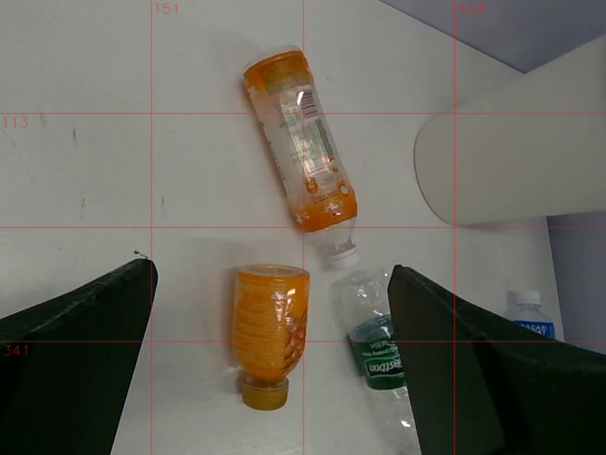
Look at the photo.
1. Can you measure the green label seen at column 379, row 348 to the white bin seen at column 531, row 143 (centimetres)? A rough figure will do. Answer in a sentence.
Measured in 3D, the distance from the green label seen at column 379, row 348 to the white bin seen at column 531, row 143 is 27 cm.
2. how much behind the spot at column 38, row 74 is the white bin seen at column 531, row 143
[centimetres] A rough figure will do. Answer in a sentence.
The distance from the camera to the white bin seen at column 531, row 143 minus the distance to the spot at column 38, row 74 comes out to 14 cm.
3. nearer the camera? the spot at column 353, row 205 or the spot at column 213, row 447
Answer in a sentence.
Measured from the camera, the closer of the spot at column 353, row 205 and the spot at column 213, row 447 is the spot at column 213, row 447.
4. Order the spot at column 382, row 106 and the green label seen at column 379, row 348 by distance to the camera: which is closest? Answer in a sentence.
Between the green label seen at column 379, row 348 and the spot at column 382, row 106, the nearer to the camera turns out to be the green label seen at column 379, row 348.
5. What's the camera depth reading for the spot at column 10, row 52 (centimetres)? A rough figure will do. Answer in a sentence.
From the viewpoint of this photo, the spot at column 10, row 52 is 31 cm away.
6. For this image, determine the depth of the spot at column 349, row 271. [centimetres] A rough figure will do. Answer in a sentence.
The range from the camera to the spot at column 349, row 271 is 49 cm.
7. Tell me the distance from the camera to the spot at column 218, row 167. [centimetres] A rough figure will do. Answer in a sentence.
From the lens, the spot at column 218, row 167 is about 41 cm away.
